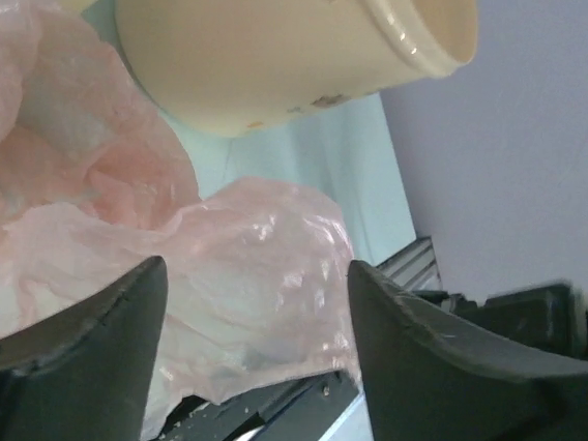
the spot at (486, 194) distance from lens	79.9 cm
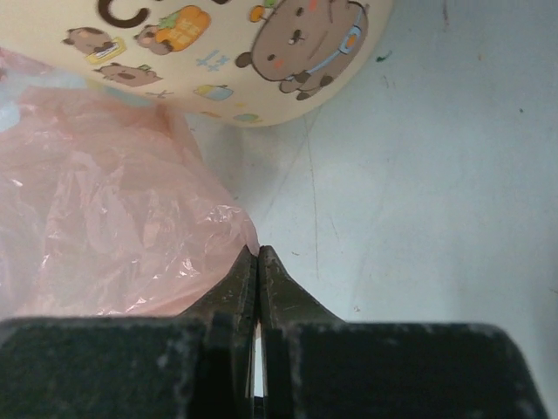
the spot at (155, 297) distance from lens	18.2 cm
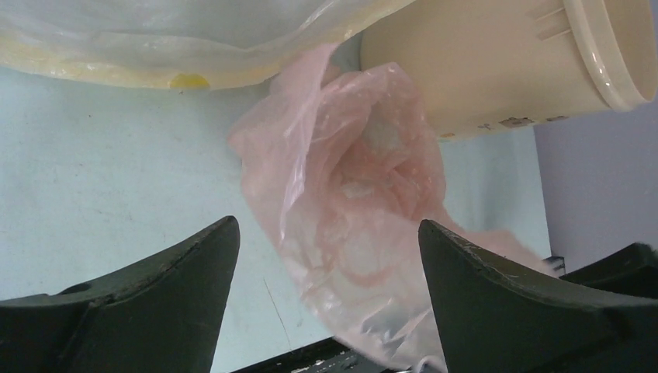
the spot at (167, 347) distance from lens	8.6 cm
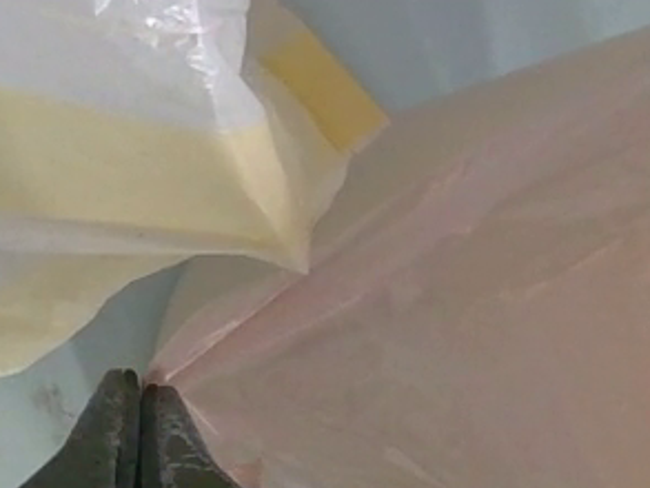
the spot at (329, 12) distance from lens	38.5 cm
